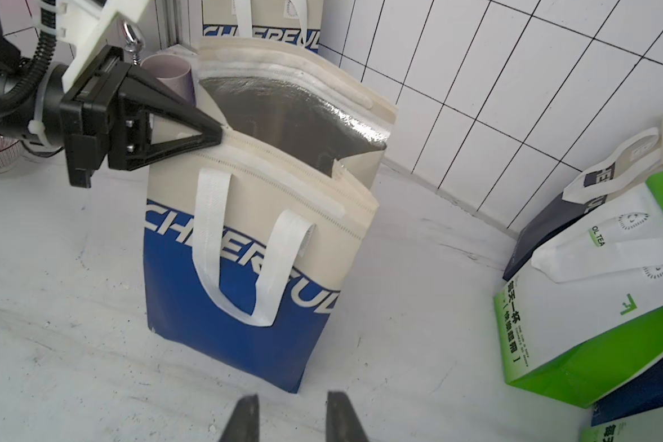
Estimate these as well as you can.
From the wrist camera, does the bag at (x=254, y=260) show up left or right of the gripper?
left
If the gripper moves 30 cm in the direction it points, is it still short of the bag at (x=254, y=260), or not? Answer yes or no.
no
